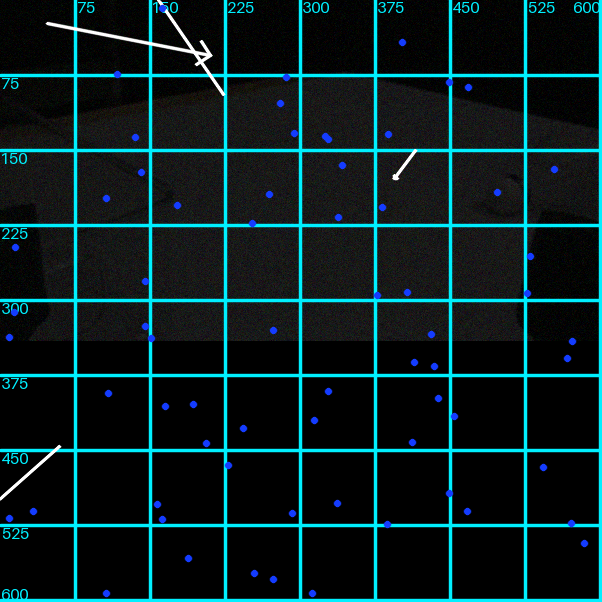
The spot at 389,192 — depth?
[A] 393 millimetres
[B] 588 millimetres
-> [A]
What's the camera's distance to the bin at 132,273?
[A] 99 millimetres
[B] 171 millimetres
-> [B]
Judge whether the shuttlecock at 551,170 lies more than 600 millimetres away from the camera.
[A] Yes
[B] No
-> [B]
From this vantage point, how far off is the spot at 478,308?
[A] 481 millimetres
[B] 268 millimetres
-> [B]
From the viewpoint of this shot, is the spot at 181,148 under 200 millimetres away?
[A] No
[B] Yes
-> [A]
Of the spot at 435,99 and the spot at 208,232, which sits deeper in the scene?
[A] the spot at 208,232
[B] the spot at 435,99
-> [B]
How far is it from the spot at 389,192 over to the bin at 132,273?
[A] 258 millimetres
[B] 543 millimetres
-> [A]
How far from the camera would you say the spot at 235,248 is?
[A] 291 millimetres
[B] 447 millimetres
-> [A]
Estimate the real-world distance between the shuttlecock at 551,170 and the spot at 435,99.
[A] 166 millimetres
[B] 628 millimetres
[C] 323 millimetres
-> [C]
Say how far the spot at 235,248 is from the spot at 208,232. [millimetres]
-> 24 millimetres
